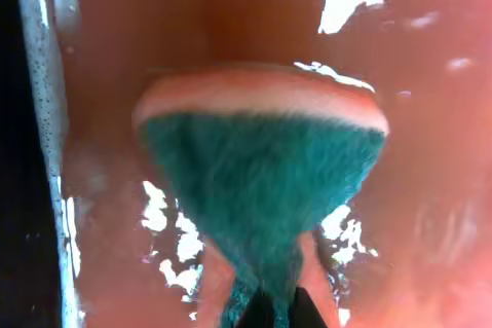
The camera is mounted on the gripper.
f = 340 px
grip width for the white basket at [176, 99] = no white basket in view
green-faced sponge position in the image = [258, 176]
